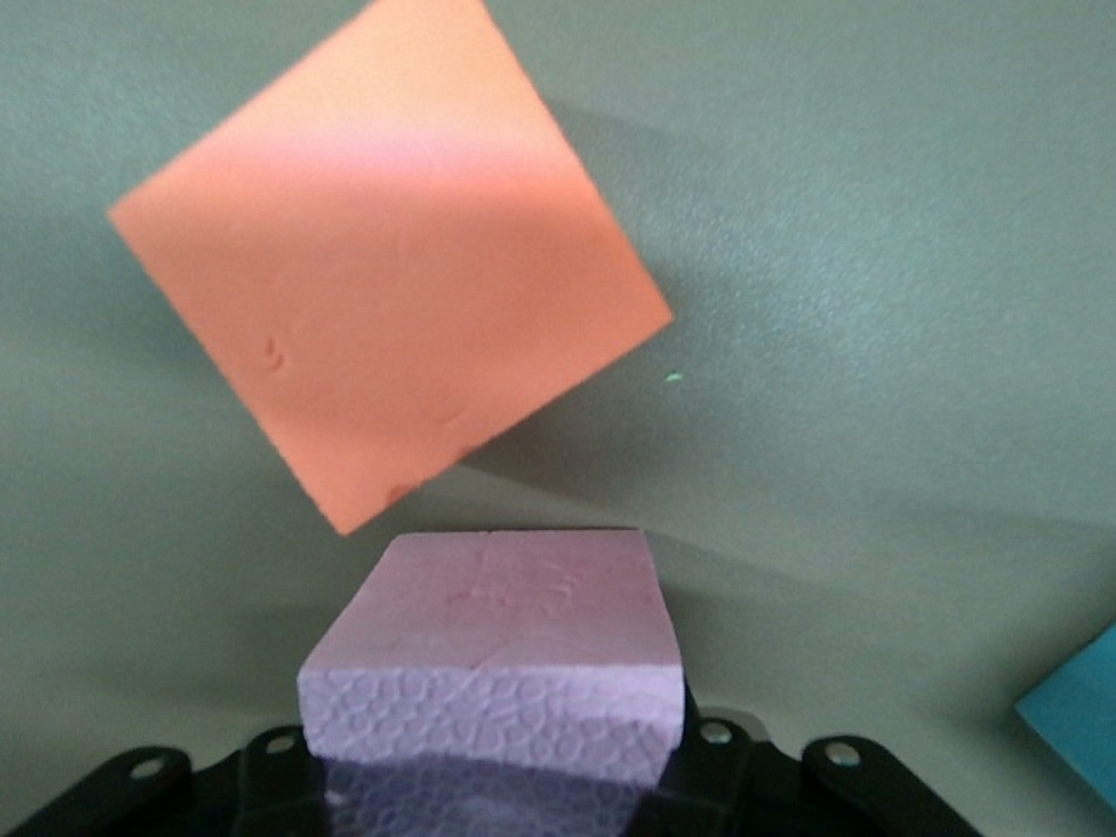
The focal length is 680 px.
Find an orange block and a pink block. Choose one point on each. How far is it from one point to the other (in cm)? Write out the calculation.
Orange block: at (389, 248), depth ≈ 9.5 cm
Pink block: at (520, 649), depth ≈ 10.9 cm
Offset in the image plane ≈ 6.4 cm
Depth offset = 10.9 − 9.5 = 1.4 cm
Straight-line distance = √(offset in the image plane² + depth offset²) = √(6.4² + 1.4²) = 6.6 cm
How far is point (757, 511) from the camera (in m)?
0.160
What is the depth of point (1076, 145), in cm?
14.1
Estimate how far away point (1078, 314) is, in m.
0.148
